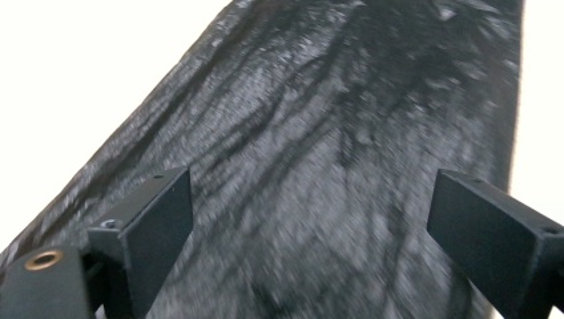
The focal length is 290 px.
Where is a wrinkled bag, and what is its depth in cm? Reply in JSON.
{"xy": [319, 165], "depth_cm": 18.1}
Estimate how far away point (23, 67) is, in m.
0.201
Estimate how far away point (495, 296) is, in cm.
6.9
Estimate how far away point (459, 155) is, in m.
0.177
